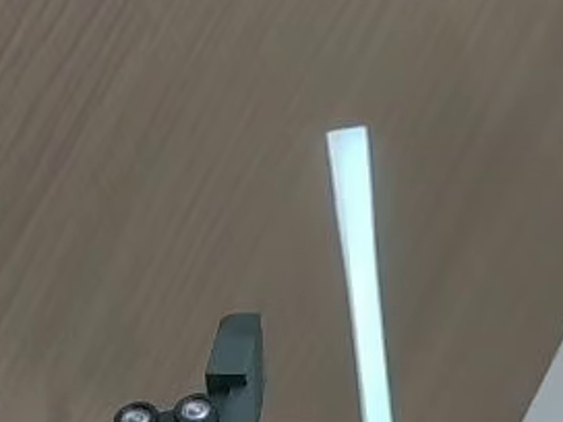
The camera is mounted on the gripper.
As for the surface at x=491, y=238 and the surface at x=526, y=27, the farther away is the surface at x=491, y=238.
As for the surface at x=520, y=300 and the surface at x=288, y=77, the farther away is the surface at x=520, y=300.
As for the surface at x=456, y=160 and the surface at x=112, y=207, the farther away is the surface at x=456, y=160.
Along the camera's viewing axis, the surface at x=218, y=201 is 0.356 meters out.
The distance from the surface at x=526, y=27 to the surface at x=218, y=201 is 0.237 meters.
